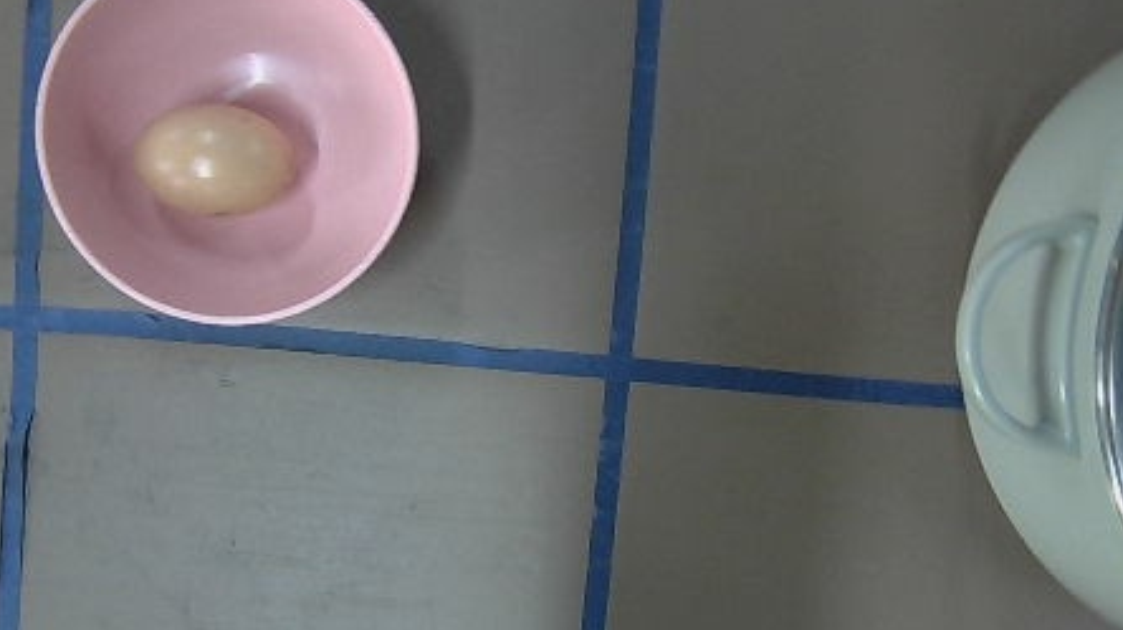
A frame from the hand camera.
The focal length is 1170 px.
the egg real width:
41 millimeters
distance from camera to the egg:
434 millimeters
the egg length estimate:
59 millimeters
